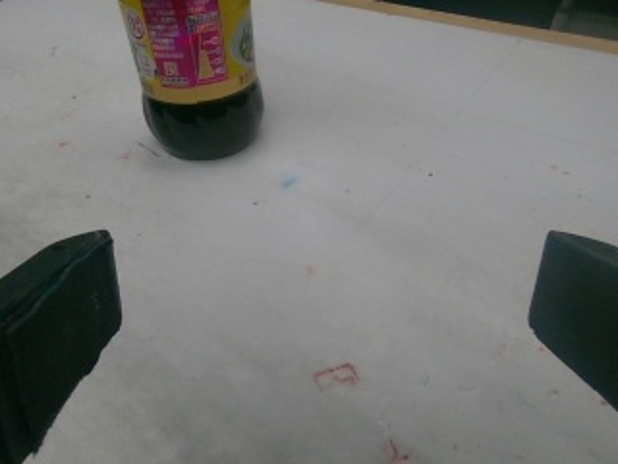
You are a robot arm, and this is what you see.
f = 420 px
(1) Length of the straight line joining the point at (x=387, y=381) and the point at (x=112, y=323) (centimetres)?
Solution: About 9.0 centimetres.
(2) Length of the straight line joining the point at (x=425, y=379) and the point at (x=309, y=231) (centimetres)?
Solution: About 7.9 centimetres.
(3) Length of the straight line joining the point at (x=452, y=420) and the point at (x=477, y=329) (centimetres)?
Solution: About 3.7 centimetres.
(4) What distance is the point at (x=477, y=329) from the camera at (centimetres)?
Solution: About 15.2 centimetres.
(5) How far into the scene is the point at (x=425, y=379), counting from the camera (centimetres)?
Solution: About 13.7 centimetres.
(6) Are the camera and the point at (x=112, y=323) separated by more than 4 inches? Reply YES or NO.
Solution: NO.
